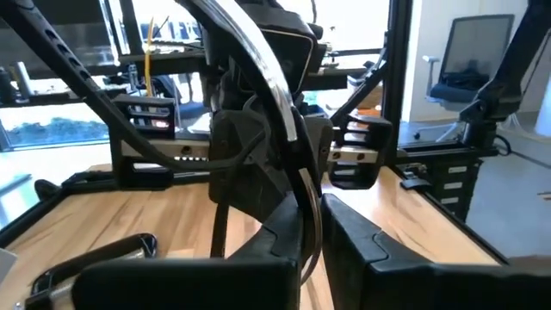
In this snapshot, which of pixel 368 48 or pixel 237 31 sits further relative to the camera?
pixel 368 48

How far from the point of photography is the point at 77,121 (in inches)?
124.48

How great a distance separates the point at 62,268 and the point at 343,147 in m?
0.42

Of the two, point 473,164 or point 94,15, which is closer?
point 473,164

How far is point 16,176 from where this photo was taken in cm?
258.4

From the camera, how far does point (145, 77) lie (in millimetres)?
844

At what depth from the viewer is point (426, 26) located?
2579 mm

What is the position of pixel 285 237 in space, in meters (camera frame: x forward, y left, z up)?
(0.069, -0.002, -0.020)

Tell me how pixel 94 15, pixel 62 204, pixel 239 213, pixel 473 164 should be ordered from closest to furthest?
pixel 239 213 → pixel 62 204 → pixel 473 164 → pixel 94 15

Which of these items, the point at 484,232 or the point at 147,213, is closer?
the point at 147,213

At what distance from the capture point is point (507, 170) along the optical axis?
83.50 inches

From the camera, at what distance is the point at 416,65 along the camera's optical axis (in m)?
2.83

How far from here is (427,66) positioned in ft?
9.10

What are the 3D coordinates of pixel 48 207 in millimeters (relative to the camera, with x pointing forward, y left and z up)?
(553, 460, -99)

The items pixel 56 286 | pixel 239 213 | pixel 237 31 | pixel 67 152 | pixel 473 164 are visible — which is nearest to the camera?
pixel 237 31

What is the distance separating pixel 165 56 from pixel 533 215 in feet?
6.78

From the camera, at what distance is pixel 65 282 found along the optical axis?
36.5cm

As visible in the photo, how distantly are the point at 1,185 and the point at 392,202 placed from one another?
10.683ft

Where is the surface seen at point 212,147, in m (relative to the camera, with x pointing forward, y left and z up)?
(0.163, 0.038, 0.006)

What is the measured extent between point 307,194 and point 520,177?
2.59 metres

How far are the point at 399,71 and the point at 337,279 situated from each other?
585 millimetres

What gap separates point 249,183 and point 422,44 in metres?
3.05

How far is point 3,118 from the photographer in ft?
9.95
